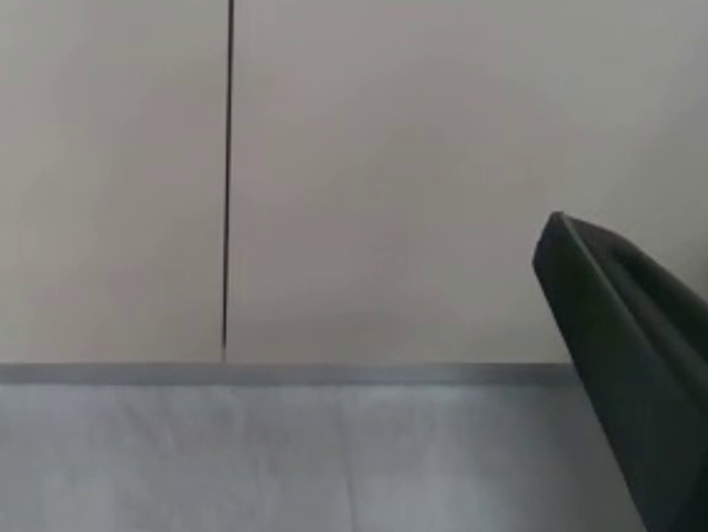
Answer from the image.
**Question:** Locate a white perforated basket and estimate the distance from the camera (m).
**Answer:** no white perforated basket visible

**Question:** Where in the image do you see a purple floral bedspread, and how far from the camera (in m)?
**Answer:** not found

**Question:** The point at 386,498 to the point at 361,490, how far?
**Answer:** about 0.023 metres

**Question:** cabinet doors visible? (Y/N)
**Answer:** Y

